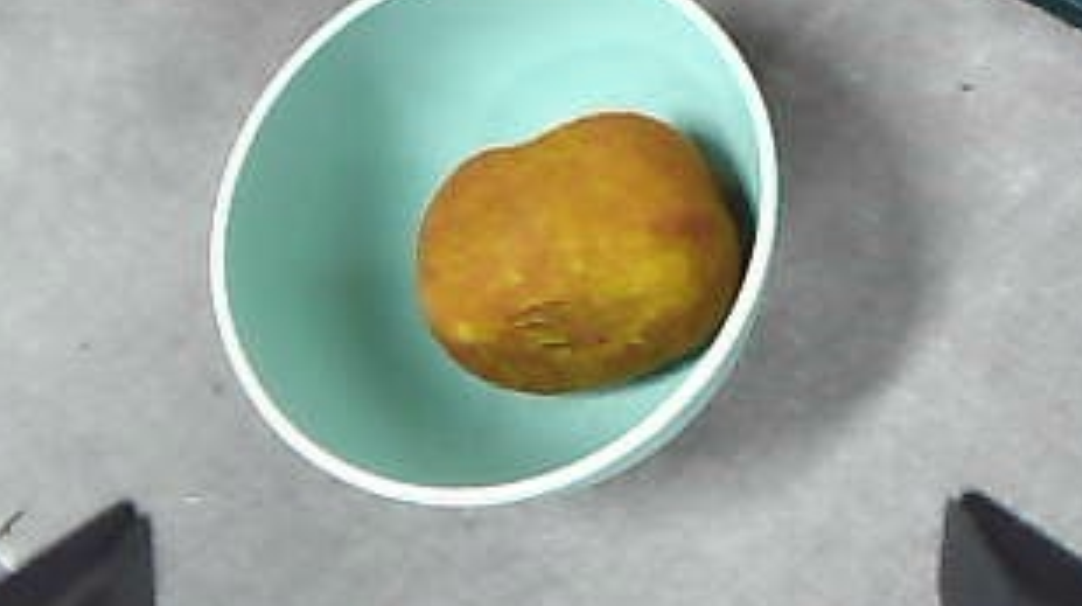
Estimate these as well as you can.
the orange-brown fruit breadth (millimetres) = 67
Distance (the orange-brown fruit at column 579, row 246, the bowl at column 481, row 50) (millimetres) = 68
